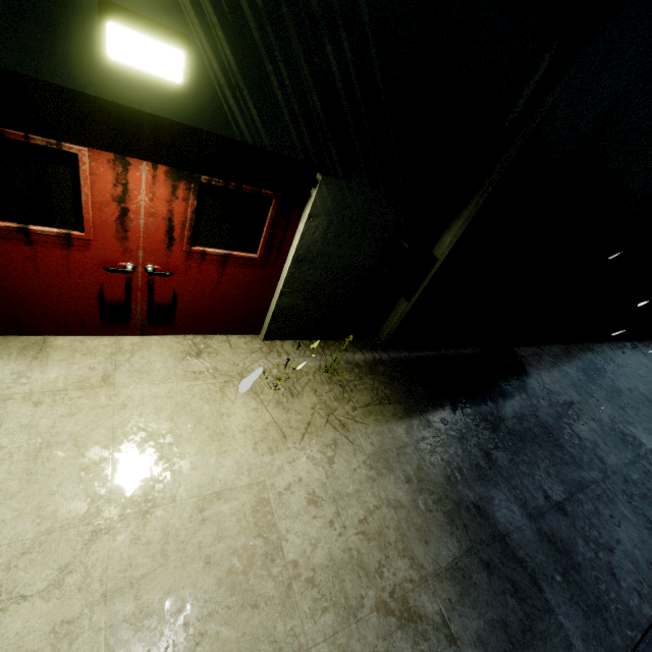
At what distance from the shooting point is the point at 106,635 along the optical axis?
6.77 feet

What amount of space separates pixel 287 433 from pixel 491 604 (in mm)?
2513

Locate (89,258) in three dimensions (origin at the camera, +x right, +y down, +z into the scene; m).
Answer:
(-2.18, -0.62, 3.00)

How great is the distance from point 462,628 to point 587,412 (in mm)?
5486

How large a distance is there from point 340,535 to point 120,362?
9.32 ft

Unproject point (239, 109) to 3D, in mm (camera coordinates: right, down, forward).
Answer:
(-669, -1684, 2535)

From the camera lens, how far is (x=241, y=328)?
4.37 meters

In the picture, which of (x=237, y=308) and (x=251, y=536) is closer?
(x=251, y=536)

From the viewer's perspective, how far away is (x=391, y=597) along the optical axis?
2814 mm

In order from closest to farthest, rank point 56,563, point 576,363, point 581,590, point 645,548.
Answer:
point 56,563 → point 581,590 → point 645,548 → point 576,363

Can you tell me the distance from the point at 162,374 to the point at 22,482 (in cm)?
138

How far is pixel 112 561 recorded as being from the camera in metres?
2.32

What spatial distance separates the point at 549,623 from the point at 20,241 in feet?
19.4

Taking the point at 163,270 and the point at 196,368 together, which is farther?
the point at 196,368

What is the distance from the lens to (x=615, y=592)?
369 cm

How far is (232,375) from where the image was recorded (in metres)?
3.91

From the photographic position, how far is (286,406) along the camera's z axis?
386 centimetres

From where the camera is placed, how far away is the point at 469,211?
404cm

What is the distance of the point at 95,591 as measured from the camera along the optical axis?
219 cm

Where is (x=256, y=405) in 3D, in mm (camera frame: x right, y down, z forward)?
(-796, 912, 3717)

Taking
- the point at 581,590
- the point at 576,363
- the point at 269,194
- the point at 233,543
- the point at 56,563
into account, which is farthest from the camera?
the point at 576,363

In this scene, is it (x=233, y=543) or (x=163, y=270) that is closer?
(x=233, y=543)

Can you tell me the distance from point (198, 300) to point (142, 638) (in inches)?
113
